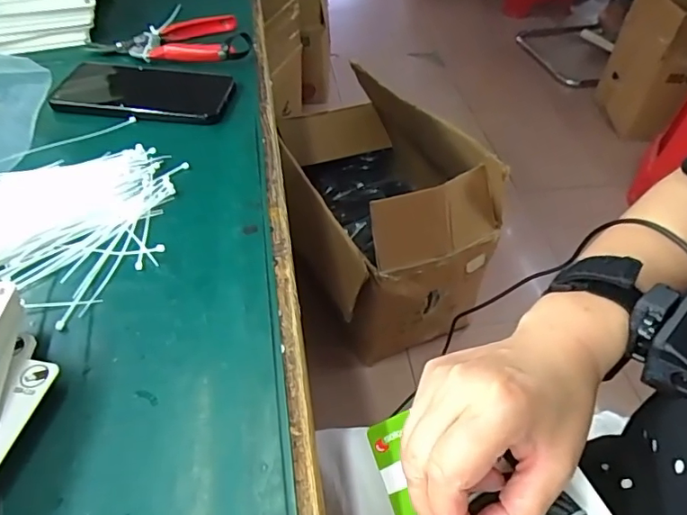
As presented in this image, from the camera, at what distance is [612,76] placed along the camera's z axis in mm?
1901

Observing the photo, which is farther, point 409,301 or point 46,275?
point 409,301

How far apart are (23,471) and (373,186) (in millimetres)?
1193

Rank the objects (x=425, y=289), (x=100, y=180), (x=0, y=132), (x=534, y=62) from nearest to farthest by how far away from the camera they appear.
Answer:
(x=100, y=180)
(x=0, y=132)
(x=425, y=289)
(x=534, y=62)

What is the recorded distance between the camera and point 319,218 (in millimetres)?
1087

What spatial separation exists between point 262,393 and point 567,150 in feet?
5.803

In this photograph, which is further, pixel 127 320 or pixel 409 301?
pixel 409 301

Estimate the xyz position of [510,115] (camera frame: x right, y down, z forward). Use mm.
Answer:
(612, -520, 1874)

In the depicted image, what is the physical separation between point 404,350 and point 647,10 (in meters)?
1.391

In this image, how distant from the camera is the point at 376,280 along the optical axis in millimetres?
977

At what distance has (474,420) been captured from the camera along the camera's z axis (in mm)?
222

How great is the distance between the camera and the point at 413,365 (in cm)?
117.4

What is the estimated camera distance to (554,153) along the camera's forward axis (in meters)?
1.779

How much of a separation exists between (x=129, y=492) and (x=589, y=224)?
5.763ft

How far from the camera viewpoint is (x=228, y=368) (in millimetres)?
289

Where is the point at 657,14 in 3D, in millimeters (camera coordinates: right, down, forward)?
(995, -768, 1617)

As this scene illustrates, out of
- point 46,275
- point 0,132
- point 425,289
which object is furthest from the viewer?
point 425,289

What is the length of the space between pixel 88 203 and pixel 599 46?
255.4 cm

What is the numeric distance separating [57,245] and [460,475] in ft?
0.967

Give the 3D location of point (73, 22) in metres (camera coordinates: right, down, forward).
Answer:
(-0.284, -0.247, 0.536)

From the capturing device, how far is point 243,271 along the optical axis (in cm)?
34.1

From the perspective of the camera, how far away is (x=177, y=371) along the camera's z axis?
0.288 m
